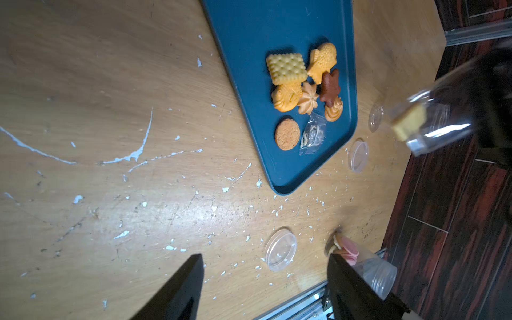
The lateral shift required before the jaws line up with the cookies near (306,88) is 6.1 cm to the right.
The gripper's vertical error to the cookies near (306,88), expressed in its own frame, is 6.1 cm up.
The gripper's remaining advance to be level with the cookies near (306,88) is 20.4 cm.
